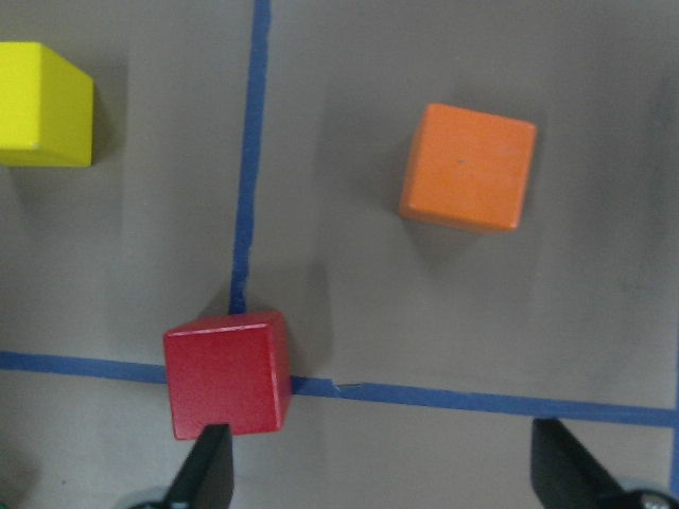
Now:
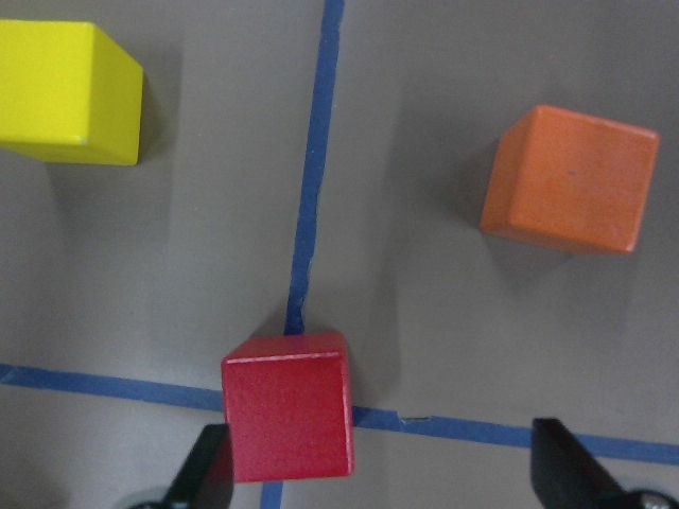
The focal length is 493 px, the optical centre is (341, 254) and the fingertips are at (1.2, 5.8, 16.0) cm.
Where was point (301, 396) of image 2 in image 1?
[234, 362]
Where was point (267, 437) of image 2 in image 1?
[205, 399]
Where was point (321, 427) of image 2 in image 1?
[253, 389]
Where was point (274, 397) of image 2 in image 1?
[210, 364]
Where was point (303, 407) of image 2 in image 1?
[236, 372]
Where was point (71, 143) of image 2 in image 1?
[26, 149]
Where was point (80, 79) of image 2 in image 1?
[30, 92]
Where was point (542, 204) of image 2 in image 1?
[436, 189]
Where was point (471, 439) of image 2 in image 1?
[398, 402]
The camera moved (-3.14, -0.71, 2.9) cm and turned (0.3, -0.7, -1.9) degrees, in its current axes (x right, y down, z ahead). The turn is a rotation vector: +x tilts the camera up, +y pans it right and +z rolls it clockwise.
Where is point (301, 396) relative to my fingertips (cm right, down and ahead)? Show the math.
Match in image 1: (234, 362)
Lens distortion: small
Corrected for the turn = (234, 362) rotated by (-0.3, 0.7, 1.9) degrees = (237, 361)
Disparity in x = 237 - 301 = -64 px
Pixels from centre = 237 - 341 = -104 px
Depth = (focal length * move right - pixels from centre * move ahead) / disparity = (493 * (-3.14) - (-104) * 2.9) / (-64) = (-1548.02 - (-301.6)) / (-64) = -1246.42 / (-64) = 19.5 cm
Right of the camera = (x - centre x) * depth / focal length = (301 - 341) * 19.5 / 493 = -1.6 cm
Down from the camera = (y - centre y) * depth / focal length = (396 - 254) * 19.5 / 493 = 5.6 cm
From the fingertips = (right, down, depth) - fingertips = (-1.6, 5.6, 19.5) - (1.2, 5.8, 16.0) = (-2.8, -0.2, 3.5) cm
Would the fingertips close on that exact spot? no
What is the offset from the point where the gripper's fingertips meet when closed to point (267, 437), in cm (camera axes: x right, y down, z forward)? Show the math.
Match in image 1: (205, 399)
Lens distortion: small
Corrected for the turn = (205, 399) rotated by (-0.3, 0.7, 1.9) degrees = (206, 397)
Disparity in x = 206 - 267 = -61 px
Pixels from centre = 206 - 341 = -135 px
Depth = (focal length * move right - pixels from centre * move ahead) / disparity = (493 * (-3.14) - (-135) * 2.9) / (-61) = (-1548.02 - (-391.5)) / (-61) = -1156.52 / (-61) = 19.0 cm
Right of the camera = (x - centre x) * depth / focal length = (267 - 341) * 19.0 / 493 = -2.9 cm
Down from the camera = (y - centre y) * depth / focal length = (437 - 254) * 19.0 / 493 = 7.1 cm
From the fingertips = (right, down, depth) - fingertips = (-2.9, 7.1, 19.0) - (1.2, 5.8, 16.0) = (-4.1, 1.3, 3.0) cm
Would the fingertips close on that exact spot? no
